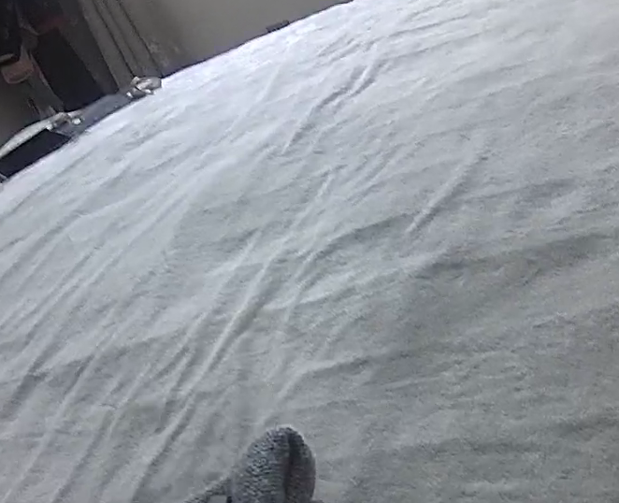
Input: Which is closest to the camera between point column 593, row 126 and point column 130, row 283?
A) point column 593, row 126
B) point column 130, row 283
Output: A
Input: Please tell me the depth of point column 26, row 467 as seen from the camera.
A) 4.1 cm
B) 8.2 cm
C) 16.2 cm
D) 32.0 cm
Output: D
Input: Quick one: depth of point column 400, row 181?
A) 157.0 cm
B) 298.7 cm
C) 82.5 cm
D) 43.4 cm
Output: D
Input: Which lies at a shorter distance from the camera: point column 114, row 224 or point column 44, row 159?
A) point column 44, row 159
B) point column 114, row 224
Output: B
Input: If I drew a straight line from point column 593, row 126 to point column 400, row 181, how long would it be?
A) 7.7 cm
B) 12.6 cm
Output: B
